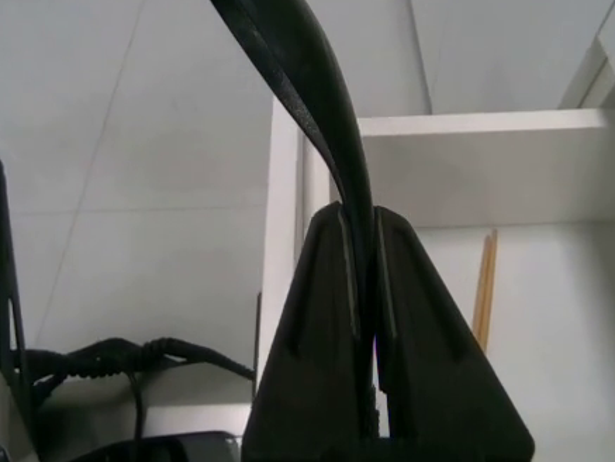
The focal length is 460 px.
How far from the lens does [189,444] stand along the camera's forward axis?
0.530 meters

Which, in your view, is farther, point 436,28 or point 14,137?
point 14,137

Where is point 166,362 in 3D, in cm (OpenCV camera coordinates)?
(-17.9, 16.8, 59.0)

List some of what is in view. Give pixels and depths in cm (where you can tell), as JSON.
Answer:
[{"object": "handle", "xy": [362, 221]}, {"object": "pale wooden stick", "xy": [487, 285], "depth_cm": 41.6}]

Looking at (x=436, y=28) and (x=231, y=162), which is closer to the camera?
(x=436, y=28)

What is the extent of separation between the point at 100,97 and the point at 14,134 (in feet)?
0.719

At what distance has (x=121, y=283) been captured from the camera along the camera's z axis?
34.55 inches

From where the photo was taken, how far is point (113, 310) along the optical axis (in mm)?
851

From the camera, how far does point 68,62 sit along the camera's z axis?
4.053ft

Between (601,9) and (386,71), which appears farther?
(386,71)

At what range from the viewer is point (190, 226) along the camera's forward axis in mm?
920

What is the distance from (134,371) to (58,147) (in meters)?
0.727

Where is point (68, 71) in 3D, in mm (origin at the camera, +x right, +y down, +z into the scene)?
(-624, -418, 1219)

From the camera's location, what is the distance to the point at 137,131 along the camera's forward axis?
3.517ft

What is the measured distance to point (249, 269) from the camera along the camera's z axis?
33.43 inches

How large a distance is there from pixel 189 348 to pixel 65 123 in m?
0.785

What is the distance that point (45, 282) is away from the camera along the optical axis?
2.976 ft

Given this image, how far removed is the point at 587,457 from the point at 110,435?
18.97 inches
